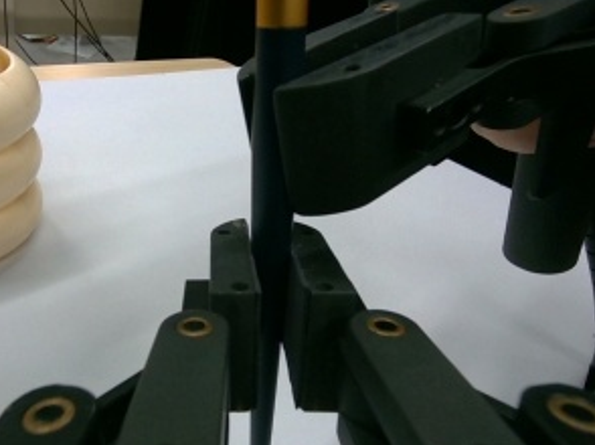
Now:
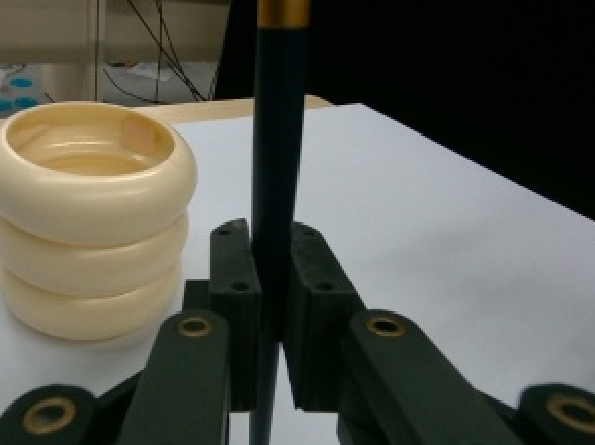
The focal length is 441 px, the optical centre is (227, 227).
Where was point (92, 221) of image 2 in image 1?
out of view
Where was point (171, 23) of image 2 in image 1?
out of view
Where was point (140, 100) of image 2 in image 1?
hidden
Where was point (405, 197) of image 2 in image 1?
hidden
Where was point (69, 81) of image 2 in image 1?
out of view
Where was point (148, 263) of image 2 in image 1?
out of view
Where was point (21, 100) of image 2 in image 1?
out of view
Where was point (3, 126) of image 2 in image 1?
out of view
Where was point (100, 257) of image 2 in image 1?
out of view
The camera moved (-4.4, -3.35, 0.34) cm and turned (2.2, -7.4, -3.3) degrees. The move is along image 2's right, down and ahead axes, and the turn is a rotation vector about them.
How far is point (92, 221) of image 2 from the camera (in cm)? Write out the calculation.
Same point in image 1: out of view, so can't triangulate
Estimated depth ≈ 18.2 cm
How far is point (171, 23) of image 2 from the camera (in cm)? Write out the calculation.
Same point in image 1: out of view, so can't triangulate
Estimated depth ≈ 166.3 cm
